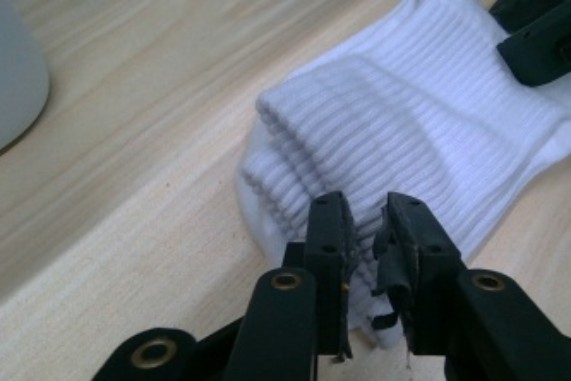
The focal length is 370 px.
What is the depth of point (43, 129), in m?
0.132
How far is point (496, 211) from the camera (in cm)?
12.7
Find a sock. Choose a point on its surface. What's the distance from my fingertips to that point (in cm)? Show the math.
Where the fingertips would meet: at (364, 230), depth ≈ 11.4 cm
Sock: at (432, 120), depth ≈ 12.7 cm
Ahead = object depth − fingertip depth = 12.7 − 11.4 = 1.3 cm
Right of the fingertips ≈ 2.5 cm
Down from the fingertips ≈ -3.6 cm
Total distance = √(ahead² + right² + down²) = √(1.3² + 2.5² + (-3.6)²) = 4.6 cm
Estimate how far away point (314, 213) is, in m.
0.086
